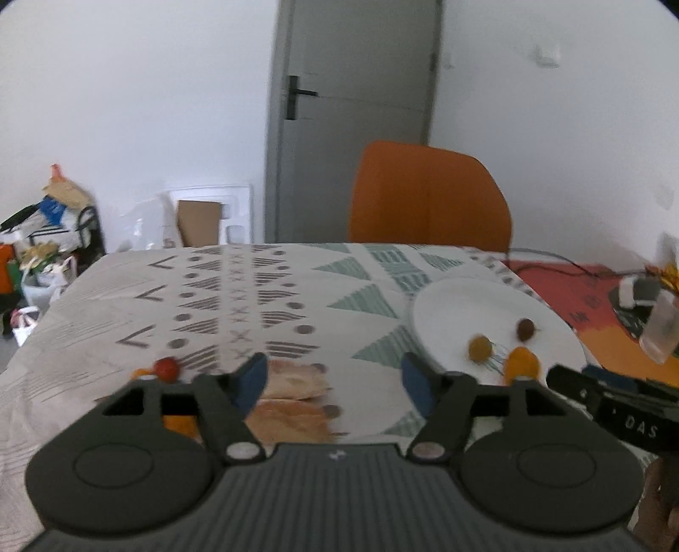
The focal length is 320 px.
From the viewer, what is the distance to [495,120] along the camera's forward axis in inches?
42.12

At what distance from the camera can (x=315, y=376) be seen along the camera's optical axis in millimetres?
247

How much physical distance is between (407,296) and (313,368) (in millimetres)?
182

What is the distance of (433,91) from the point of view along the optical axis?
4.814 ft

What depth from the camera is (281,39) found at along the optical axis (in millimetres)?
1187

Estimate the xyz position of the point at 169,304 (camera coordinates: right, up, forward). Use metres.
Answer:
(-0.194, -0.024, 0.329)

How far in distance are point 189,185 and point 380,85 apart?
44.72 inches

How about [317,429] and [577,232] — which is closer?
[317,429]

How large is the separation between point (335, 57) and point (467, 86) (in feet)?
2.183

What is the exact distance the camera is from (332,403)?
0.244 meters

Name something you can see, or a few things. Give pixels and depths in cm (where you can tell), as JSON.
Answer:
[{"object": "brown-yellow round fruit", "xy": [481, 348], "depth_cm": 28.1}, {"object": "larger orange", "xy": [521, 364], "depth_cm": 25.0}, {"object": "red fruit", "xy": [166, 368], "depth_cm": 23.1}, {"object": "orange chair", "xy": [429, 200], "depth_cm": 78.9}, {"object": "plastic cup", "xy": [660, 336]}, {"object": "dark brown fruit", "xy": [526, 328], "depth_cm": 31.4}]

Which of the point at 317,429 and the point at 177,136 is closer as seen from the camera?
the point at 317,429

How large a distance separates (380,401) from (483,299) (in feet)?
0.653

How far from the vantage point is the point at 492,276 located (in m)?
0.461

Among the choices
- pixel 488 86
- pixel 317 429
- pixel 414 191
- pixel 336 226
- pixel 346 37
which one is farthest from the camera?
pixel 336 226

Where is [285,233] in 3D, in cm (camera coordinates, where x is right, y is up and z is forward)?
(-28.5, 28.0, 172.3)

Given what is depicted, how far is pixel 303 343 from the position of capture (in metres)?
0.297

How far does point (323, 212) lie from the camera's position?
1708 millimetres
